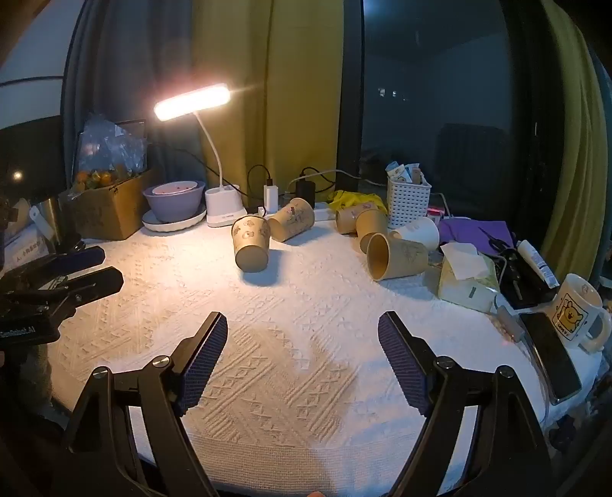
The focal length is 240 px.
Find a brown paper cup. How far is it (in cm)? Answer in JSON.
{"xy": [296, 218], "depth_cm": 46.4}
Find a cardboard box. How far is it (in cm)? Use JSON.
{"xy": [109, 213], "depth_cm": 39.6}
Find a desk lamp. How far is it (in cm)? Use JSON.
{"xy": [224, 202], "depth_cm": 55.6}
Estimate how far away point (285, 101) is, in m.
0.474
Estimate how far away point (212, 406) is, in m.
0.165
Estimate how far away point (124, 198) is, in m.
0.421
